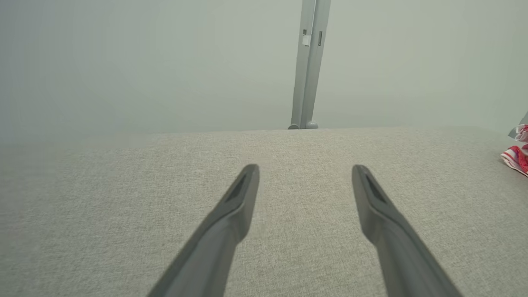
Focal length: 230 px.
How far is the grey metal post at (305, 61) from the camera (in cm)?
64.4
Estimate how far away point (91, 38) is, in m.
0.439
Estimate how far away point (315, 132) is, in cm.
38.0
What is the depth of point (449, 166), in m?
0.338
